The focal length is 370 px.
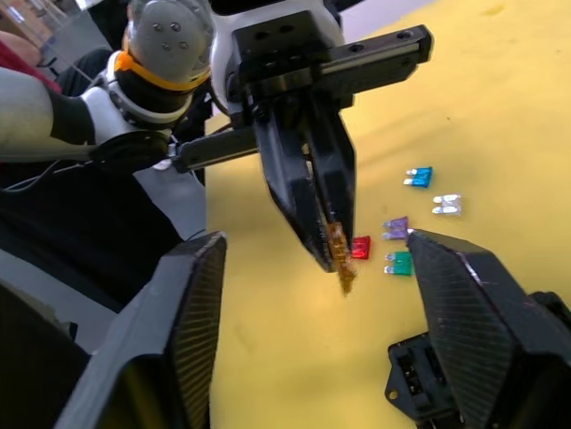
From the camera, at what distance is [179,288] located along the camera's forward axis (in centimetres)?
6.9

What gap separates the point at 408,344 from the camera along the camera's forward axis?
7.96 inches

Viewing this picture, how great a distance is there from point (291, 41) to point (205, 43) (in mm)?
106

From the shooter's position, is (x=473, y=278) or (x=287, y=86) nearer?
(x=473, y=278)

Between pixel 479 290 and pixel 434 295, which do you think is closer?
pixel 479 290

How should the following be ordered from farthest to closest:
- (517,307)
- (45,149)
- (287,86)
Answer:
(45,149), (287,86), (517,307)

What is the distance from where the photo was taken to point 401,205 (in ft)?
0.939

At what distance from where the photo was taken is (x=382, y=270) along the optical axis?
0.261 metres

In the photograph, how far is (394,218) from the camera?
282 millimetres

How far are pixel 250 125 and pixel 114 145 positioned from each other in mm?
202

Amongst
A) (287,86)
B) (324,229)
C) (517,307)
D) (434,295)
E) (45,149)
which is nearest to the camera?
(517,307)

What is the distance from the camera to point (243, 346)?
270mm

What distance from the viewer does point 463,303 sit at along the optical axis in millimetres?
73

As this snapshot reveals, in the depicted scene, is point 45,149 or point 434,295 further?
point 45,149

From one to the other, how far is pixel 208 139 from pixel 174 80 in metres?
0.080

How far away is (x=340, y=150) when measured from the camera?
0.474ft

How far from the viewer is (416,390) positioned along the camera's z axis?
18.5 cm

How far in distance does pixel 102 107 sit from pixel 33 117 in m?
0.053

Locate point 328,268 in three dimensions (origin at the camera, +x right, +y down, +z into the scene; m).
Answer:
(0.015, 0.019, 0.125)

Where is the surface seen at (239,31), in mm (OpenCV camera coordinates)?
(-19, -73, 144)

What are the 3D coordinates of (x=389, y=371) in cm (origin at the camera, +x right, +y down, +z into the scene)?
(6.2, 9.4, 21.7)

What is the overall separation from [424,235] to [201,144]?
0.153 metres

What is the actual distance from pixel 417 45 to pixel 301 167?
73 millimetres
